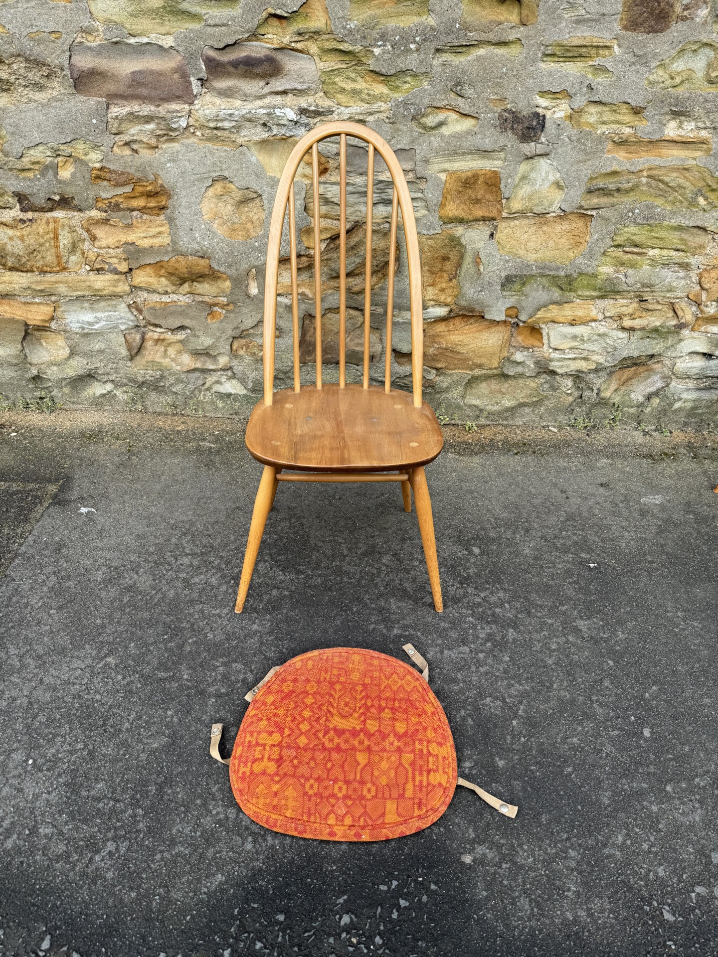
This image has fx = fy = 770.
Estimate the distance that separates the curved hoop back rest at column 275, row 245 and the orange seat cushion at column 345, row 749. Round it. Answer: 105 centimeters.
Estimate the distance that separates point column 269, row 579 and point column 164, row 325. Round it. Answer: 91 centimeters.
Estimate the distance that separates the dark stone in wall at column 130, row 73 and point column 574, row 502. Round it. Answer: 160 centimeters.
